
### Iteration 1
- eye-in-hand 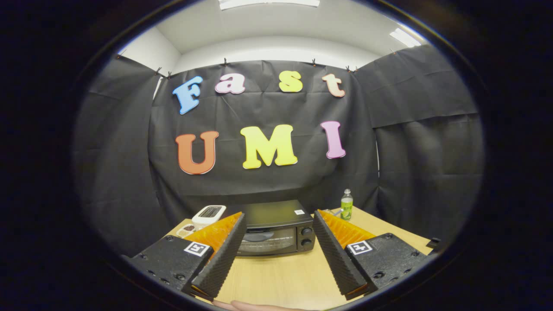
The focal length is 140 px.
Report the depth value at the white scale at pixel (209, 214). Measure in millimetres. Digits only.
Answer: 524
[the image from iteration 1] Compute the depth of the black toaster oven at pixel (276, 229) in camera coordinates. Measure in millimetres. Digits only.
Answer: 368

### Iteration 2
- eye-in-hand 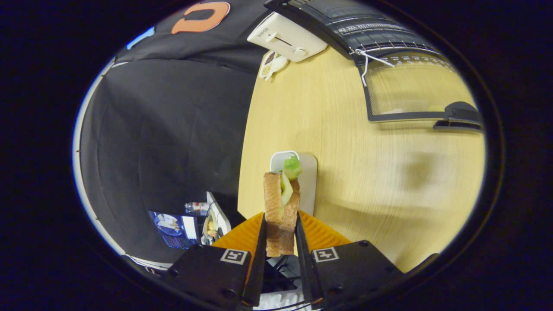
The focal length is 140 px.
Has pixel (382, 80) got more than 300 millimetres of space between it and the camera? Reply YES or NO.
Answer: NO.
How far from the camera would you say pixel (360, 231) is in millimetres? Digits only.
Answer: 145
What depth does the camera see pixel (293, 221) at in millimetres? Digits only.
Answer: 117

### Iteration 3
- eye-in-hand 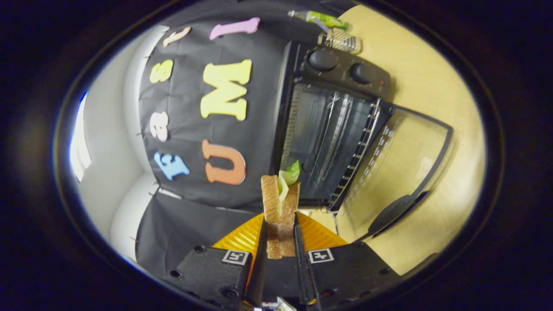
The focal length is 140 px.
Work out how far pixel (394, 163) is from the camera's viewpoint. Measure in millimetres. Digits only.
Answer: 172
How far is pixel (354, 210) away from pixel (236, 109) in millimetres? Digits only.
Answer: 673
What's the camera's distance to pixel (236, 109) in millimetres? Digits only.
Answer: 632

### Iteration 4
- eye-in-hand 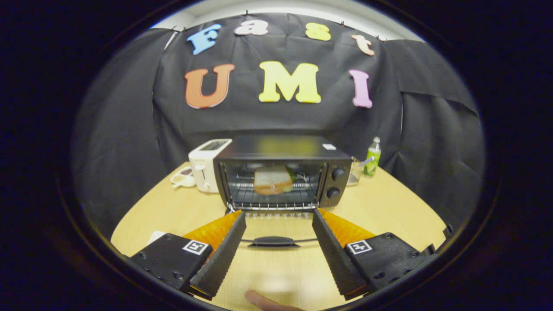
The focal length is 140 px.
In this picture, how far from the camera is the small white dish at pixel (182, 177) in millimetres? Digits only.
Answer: 475
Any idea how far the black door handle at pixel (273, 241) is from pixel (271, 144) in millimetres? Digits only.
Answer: 275
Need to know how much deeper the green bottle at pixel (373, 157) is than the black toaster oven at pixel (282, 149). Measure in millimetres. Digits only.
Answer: 69
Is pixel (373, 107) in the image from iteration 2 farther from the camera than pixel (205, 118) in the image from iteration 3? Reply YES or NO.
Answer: NO.

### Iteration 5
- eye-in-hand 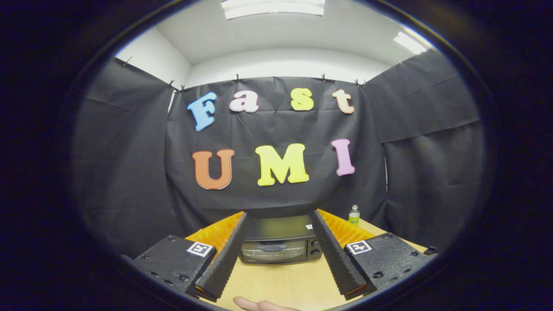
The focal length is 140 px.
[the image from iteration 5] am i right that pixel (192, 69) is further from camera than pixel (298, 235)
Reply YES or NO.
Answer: YES.
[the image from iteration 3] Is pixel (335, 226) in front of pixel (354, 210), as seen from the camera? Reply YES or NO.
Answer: NO.
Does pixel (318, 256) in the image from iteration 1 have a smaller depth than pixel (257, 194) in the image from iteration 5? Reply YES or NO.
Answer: YES.
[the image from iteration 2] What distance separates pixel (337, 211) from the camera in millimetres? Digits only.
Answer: 178
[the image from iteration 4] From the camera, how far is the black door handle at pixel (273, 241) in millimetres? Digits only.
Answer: 247
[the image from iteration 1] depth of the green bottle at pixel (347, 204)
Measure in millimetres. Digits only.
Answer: 586
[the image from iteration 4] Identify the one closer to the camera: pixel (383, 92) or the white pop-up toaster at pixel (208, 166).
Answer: white pop-up toaster at pixel (208, 166)
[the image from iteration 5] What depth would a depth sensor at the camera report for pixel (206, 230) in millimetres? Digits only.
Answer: 92
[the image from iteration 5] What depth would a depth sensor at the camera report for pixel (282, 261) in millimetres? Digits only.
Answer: 409
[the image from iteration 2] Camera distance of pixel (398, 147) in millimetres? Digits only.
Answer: 121
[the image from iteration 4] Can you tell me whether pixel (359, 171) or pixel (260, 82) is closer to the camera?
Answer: pixel (359, 171)
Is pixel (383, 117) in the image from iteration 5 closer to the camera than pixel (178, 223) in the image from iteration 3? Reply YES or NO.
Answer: NO.
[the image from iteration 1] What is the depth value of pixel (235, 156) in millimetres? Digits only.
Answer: 845
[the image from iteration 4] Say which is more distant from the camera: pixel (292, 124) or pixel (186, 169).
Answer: pixel (292, 124)
